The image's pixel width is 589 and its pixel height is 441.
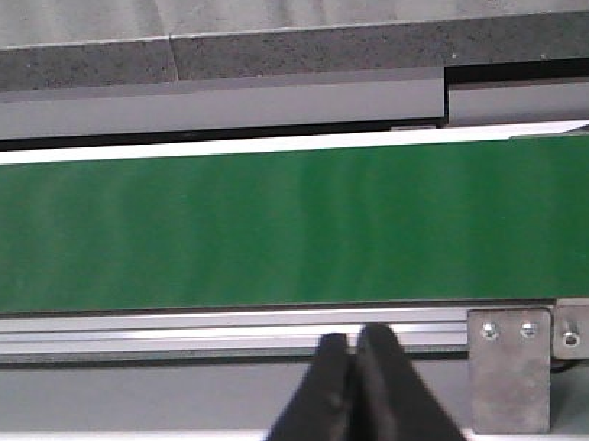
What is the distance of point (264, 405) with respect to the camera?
347 mm

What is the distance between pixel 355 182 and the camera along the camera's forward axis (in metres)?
0.380

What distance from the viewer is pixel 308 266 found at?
0.320m

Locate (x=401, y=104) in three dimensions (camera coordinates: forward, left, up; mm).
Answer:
(585, -90, 97)

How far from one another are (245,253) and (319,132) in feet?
0.958

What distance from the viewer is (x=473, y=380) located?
298 mm

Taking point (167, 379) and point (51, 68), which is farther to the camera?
point (51, 68)

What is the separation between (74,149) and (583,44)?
438 millimetres

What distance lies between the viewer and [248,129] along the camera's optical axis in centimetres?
62.1

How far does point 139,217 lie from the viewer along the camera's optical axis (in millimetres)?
380

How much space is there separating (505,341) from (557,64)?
1.109 feet

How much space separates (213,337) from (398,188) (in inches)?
4.91

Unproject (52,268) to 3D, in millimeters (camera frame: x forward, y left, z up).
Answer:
(351, 114, -22)

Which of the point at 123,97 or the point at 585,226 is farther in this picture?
the point at 123,97

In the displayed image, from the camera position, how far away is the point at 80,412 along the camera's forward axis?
1.188ft

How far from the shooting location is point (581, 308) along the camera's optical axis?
0.271m

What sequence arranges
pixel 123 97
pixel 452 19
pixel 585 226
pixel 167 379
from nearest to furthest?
pixel 585 226, pixel 167 379, pixel 452 19, pixel 123 97

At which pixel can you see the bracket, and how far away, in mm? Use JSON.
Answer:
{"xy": [514, 370], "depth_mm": 291}
